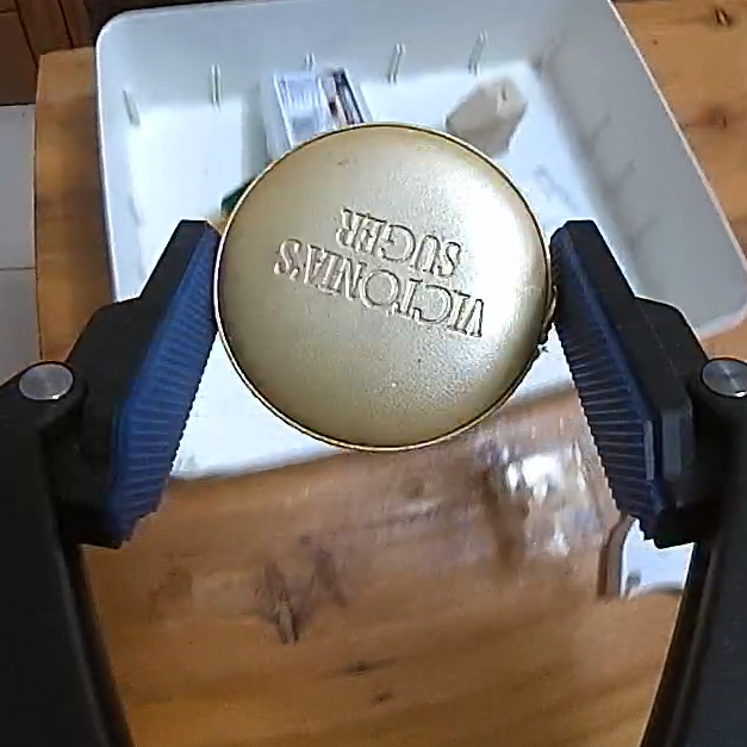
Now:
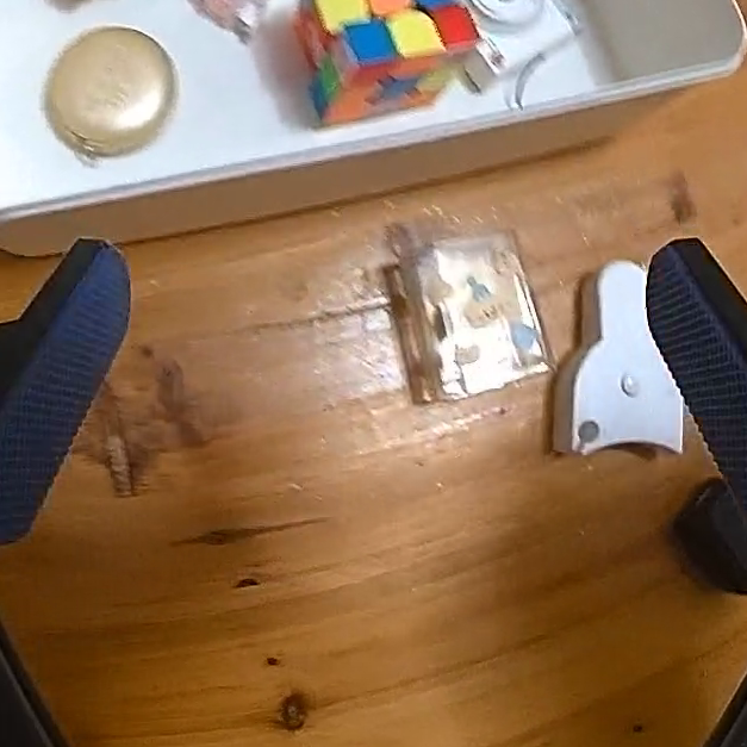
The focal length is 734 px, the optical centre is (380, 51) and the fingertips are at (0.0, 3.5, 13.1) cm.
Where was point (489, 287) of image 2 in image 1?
[559, 484]
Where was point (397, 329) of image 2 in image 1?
[491, 514]
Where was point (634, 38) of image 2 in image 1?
[671, 283]
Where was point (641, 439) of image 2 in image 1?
[672, 583]
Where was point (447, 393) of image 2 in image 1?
[529, 558]
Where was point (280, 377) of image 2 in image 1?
[406, 552]
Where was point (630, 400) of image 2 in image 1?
[663, 556]
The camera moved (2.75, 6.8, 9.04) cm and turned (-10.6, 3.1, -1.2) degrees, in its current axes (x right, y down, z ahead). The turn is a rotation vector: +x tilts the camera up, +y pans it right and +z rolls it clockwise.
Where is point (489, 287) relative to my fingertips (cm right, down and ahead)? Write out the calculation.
Match in image 1: (559, 484)
Lens distortion: too large to triangulate
Depth by eye ≈ 25.5 cm
Right of the camera ≈ 4.0 cm
Down from the camera ≈ 8.6 cm
Offset = (right, down, depth) - fingertips = (4.0, 8.6, 25.5) - (0.0, 3.5, 13.1) = (4.0, 5.1, 12.4) cm
Between the fingers? no
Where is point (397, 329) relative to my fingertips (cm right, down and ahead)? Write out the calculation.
Match in image 1: (491, 514)
Lens distortion: too large to triangulate
Depth by eye ≈ 26.7 cm
Right of the camera ≈ 0.7 cm
Down from the camera ≈ 10.6 cm
Offset = (right, down, depth) - fingertips = (0.7, 10.6, 26.7) - (0.0, 3.5, 13.1) = (0.7, 7.1, 13.6) cm
Between the fingers? no
